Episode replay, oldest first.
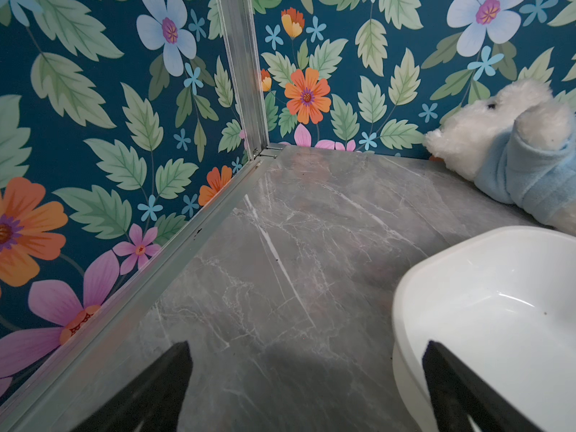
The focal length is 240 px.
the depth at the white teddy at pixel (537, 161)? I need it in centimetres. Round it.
22
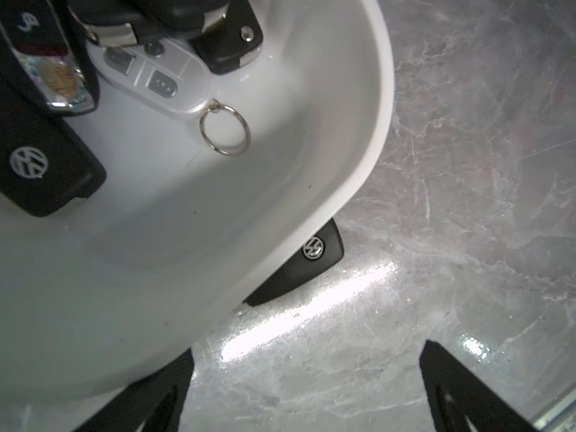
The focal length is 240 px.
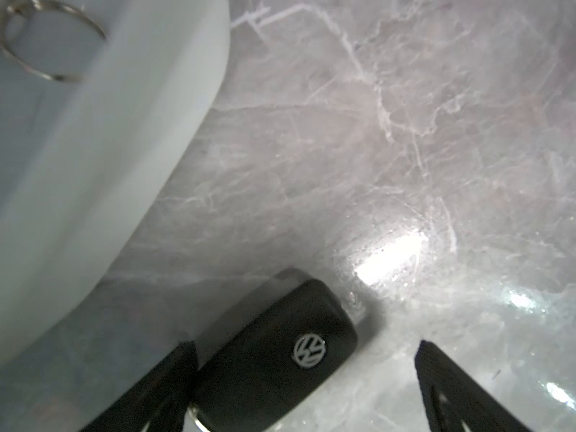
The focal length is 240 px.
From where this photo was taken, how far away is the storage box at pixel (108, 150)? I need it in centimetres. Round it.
8
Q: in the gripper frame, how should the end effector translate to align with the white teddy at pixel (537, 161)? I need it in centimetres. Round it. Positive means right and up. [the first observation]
[20, 3]
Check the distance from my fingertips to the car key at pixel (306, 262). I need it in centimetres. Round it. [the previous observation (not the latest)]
5
